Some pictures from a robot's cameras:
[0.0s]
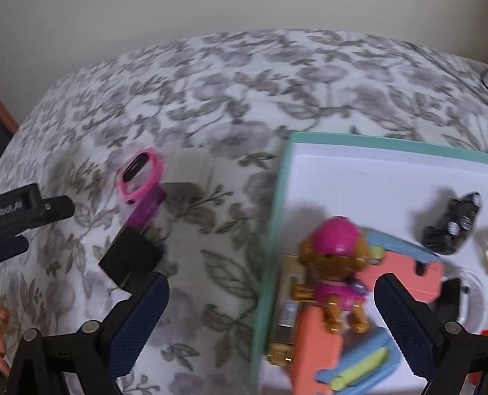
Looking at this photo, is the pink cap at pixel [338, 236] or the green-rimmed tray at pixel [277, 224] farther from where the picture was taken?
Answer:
It's the green-rimmed tray.
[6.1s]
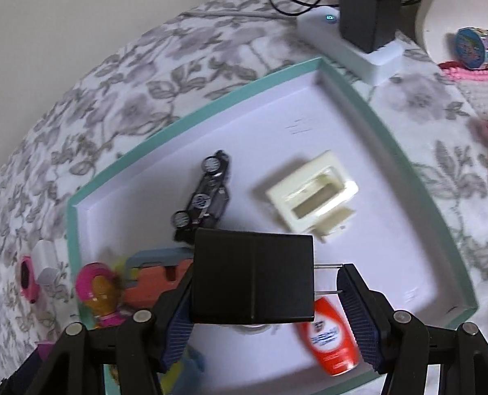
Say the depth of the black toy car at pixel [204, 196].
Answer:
170 millimeters, roughly.
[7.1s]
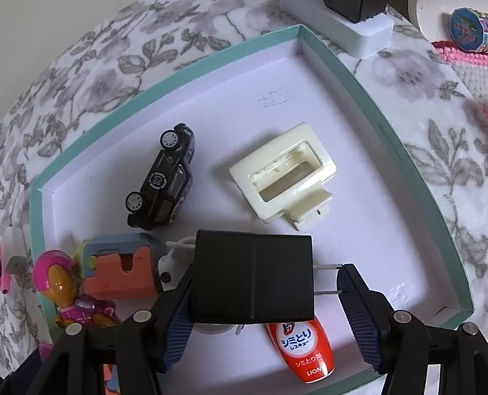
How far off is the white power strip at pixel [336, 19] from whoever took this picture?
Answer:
The camera is 158 millimeters from the white power strip at pixel [336, 19].
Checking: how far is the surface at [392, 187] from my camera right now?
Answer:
Somewhere near 138 millimeters.
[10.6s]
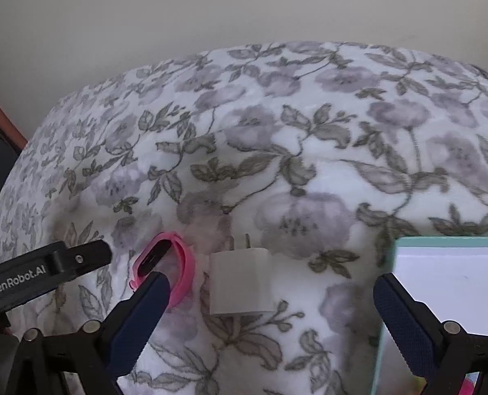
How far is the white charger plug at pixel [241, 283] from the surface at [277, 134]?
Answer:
Approximately 141 millimeters.
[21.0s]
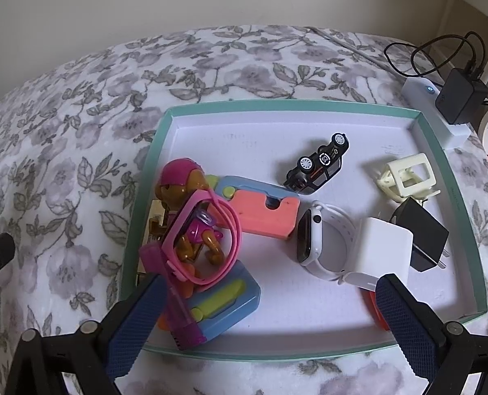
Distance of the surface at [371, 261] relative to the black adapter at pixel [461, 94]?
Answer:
Estimated: 233 millimeters.
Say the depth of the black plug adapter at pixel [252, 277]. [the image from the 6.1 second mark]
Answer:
It's about 97 millimeters away.
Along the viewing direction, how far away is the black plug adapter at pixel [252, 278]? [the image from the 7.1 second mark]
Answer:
Roughly 97 millimeters.
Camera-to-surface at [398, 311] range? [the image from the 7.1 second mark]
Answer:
Roughly 69 millimeters.
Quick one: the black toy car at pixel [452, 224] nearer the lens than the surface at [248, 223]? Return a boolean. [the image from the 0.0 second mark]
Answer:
true
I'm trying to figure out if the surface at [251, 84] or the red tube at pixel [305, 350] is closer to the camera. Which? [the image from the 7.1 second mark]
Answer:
The red tube at pixel [305, 350] is closest.
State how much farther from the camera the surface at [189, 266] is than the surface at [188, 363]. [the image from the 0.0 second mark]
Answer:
The surface at [189, 266] sits 43 millimeters further back.
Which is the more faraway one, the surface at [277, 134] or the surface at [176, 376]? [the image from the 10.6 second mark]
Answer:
The surface at [277, 134].
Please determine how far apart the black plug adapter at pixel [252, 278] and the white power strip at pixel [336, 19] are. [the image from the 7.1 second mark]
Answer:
About 204 millimeters apart.
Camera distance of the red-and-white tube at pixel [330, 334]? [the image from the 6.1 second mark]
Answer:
127 millimeters, roughly.
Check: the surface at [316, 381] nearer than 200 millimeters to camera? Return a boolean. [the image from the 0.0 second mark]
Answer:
true
